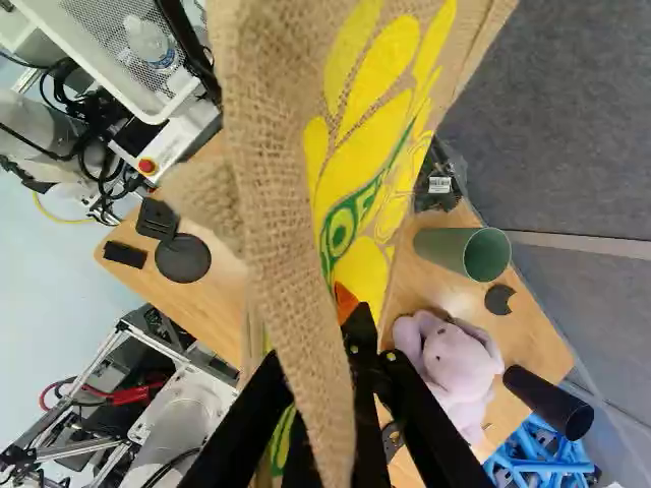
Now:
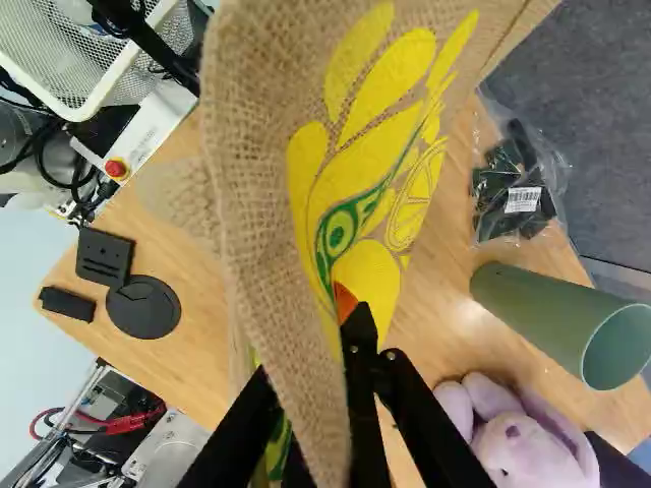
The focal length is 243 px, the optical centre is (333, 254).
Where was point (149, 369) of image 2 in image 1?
[181, 308]
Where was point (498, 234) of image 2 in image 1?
[427, 207]
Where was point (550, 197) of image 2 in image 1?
[457, 184]
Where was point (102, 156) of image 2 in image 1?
[135, 156]
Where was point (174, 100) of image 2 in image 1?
[197, 116]
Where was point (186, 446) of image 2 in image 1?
[193, 403]
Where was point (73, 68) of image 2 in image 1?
[137, 90]
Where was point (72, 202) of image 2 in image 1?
[96, 195]
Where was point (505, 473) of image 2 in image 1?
[438, 358]
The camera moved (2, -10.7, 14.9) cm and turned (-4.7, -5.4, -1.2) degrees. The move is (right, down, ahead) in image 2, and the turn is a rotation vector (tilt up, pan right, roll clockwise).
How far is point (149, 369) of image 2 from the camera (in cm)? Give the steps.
Same point in image 1: (181, 308)
Lens distortion: small
Without the rotation = (181, 308) rotated by (4.7, 5.4, 1.2) degrees = (212, 282)
Shift in y = 282 − 369 = -87 px
Pixels from centre = 282 − 254 = 28 px
Depth = (focal length × move down − pixels from centre × move ahead) ÷ shift = (243 × (-10.7) − 28 × 14.9) ÷ (-87) = (-2600.1 − 417.2) ÷ (-87) = -3017.3 ÷ (-87) = 34.7 cm
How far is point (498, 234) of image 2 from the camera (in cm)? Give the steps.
Same point in image 1: (427, 207)
Lens distortion: small
Without the rotation = (427, 207) rotated by (4.7, 5.4, 1.2) degrees = (458, 186)
Shift in y = 186 − 234 = -48 px
Pixels from centre = 186 − 254 = -68 px
Depth = (focal length × move down − pixels from centre × move ahead) ÷ shift = (243 × (-10.7) − (-68) × 14.9) ÷ (-48) = (-2600.1 − (-1013.2)) ÷ (-48) = -1586.9 ÷ (-48) = 33.1 cm
